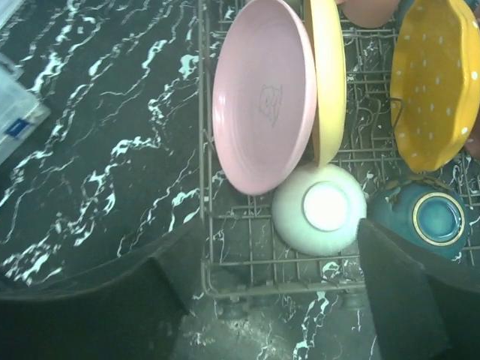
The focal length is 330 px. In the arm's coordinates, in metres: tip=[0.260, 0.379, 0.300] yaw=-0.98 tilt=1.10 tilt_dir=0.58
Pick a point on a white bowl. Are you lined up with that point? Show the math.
White bowl: at (319, 208)
Spot straight below the gripper: (276, 246)
Error right in the picture: about 0.046 m
Error up in the picture: about 0.039 m
Picture right, in the arm's axes = (cos(yaw), sin(yaw)) = (cos(-0.98), sin(-0.98)) = (0.557, -0.830)
Picture up, in the arm's axes = (-sin(yaw), cos(yaw)) = (0.830, 0.557)
Move = error right * picture right + error up * picture up = 0.046 * (0.557, -0.830) + 0.039 * (0.830, 0.557) = (0.058, -0.016) m
New position = tip + move = (0.260, 0.379) + (0.058, -0.016) = (0.318, 0.363) m
Distance to move = sqrt(0.058^2 + (-0.016)^2) = 0.060 m
Lined up (within 0.02 m)? 0.060 >= 0.02, so no
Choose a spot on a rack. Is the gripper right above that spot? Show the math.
Rack: at (266, 286)
Spot straight below the gripper: (276, 246)
Error right in the picture: about -0.013 m
Error up in the picture: about -0.049 m
Picture right, in the arm's axes = (cos(yaw), sin(yaw)) = (cos(-0.98), sin(-0.98)) = (0.557, -0.830)
Picture up, in the arm's axes = (-sin(yaw), cos(yaw)) = (0.830, 0.557)
Move = error right * picture right + error up * picture up = -0.013 * (0.557, -0.830) + (-0.049) * (0.830, 0.557) = (-0.048, -0.017) m
New position = tip + move = (0.260, 0.379) + (-0.048, -0.017) = (0.212, 0.362) m
Distance to move = sqrt((-0.048)^2 + (-0.017)^2) = 0.051 m
Lined up (within 0.02 m)? 0.051 >= 0.02, so no
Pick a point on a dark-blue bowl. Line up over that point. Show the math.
Dark-blue bowl: at (420, 213)
Spot straight below the gripper: (276, 246)
Error right in the picture: about 0.159 m
Error up in the picture: about 0.033 m
Picture right, in the arm's axes = (cos(yaw), sin(yaw)) = (cos(-0.98), sin(-0.98)) = (0.557, -0.830)
Picture up, in the arm's axes = (-sin(yaw), cos(yaw)) = (0.830, 0.557)
Move = error right * picture right + error up * picture up = 0.159 * (0.557, -0.830) + 0.033 * (0.830, 0.557) = (0.116, -0.114) m
New position = tip + move = (0.260, 0.379) + (0.116, -0.114) = (0.376, 0.265) m
Distance to move = sqrt(0.116^2 + (-0.114)^2) = 0.163 m
Lined up already (within 0.02 m)? 0.163 >= 0.02, so no
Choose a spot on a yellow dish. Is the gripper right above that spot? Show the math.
Yellow dish: at (328, 75)
Spot straight below the gripper: (276, 246)
Error right in the picture: about 0.041 m
Error up in the picture: about 0.134 m
Picture right, in the arm's axes = (cos(yaw), sin(yaw)) = (cos(-0.98), sin(-0.98)) = (0.557, -0.830)
Picture up, in the arm's axes = (-sin(yaw), cos(yaw)) = (0.830, 0.557)
Move = error right * picture right + error up * picture up = 0.041 * (0.557, -0.830) + 0.134 * (0.830, 0.557) = (0.134, 0.041) m
New position = tip + move = (0.260, 0.379) + (0.134, 0.041) = (0.394, 0.420) m
Distance to move = sqrt(0.134^2 + 0.041^2) = 0.140 m
Lined up (within 0.02 m)? 0.140 >= 0.02, so no
